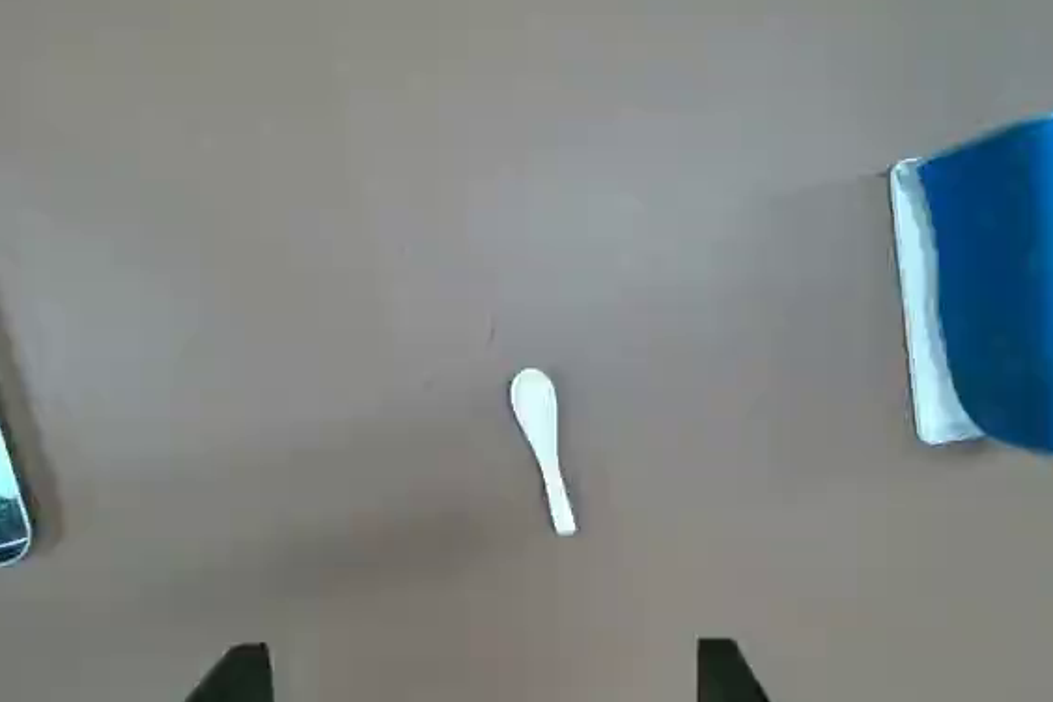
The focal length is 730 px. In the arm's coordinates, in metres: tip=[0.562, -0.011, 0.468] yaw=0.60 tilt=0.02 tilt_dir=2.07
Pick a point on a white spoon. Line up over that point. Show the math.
White spoon: pixel (534, 398)
Where the gripper would land: (521, 405)
Offset right in the image ~ 0.011 m
Offset up in the image ~ 0.006 m
Image right, in the arm's axes = (cos(yaw), sin(yaw)) = (cos(0.60), sin(0.60)) = (0.825, 0.565)
Image up, in the arm's axes = (-sin(yaw), cos(yaw)) = (-0.565, 0.825)
Move = offset right * image right + offset up * image up = 0.011 * (0.825, 0.565) + 0.006 * (-0.565, 0.825) = (0.006, 0.011) m
Goal = tip + move = (0.562, -0.011) + (0.006, 0.011) = (0.568, 0.000) m
Length of the move = sqrt(0.006**2 + 0.011**2) = 0.013 m
Lined up already (within 0.02 m)? 0.013 < 0.02, so yes
